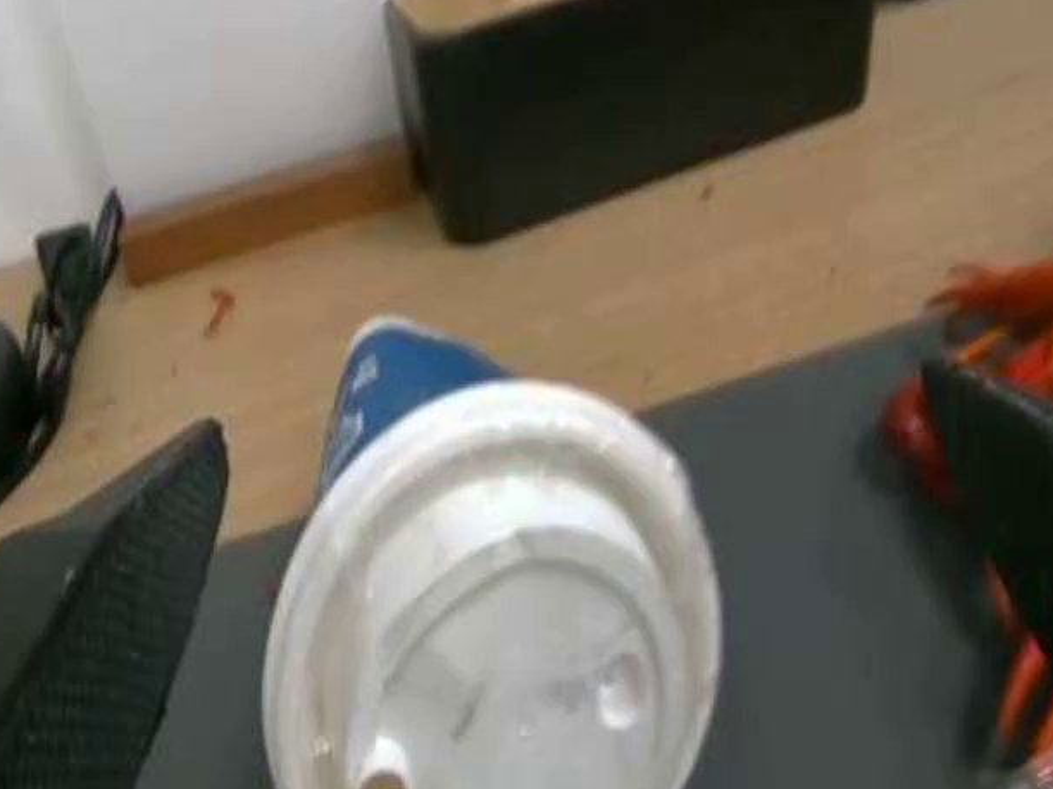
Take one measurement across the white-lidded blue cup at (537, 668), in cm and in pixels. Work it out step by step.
Real size ~ 8.6 cm
Edge pixels: (277, 592), (710, 719)
Size in the image = sqrt((710 - 277)**2 + (719 - 592)**2) = 451 px
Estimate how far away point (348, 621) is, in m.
0.140
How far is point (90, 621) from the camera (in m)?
0.085
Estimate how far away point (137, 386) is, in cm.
36.1
